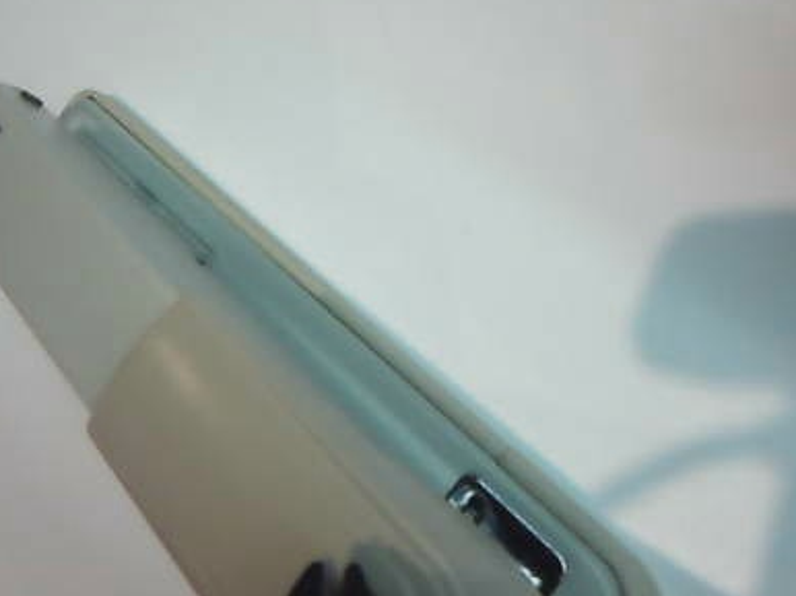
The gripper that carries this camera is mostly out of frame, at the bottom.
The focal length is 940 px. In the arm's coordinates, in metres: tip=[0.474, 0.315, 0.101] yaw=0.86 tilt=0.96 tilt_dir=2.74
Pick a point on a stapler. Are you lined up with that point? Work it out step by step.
Stapler: at (310, 446)
Where the gripper would land if lowered vertically: (382, 579)
Gap right in the picture ≈ -0.011 m
Gap up in the picture ≈ 0.014 m
Picture right, in the arm's axes = (cos(yaw), sin(yaw)) = (cos(0.86), sin(0.86)) = (0.652, 0.758)
Picture up, in the arm's axes = (-sin(yaw), cos(yaw)) = (-0.758, 0.652)
Move = gap right × picture right + gap up × picture up = -0.011 × (0.652, 0.758) + 0.014 × (-0.758, 0.652) = (-0.018, 0.001) m
New position = tip + move = (0.474, 0.315) + (-0.018, 0.001) = (0.456, 0.316) m
Length of the move = √((-0.018)² + 0.001²) = 0.018 m
Lined up (within 0.02 m)? 0.018 < 0.02, so yes
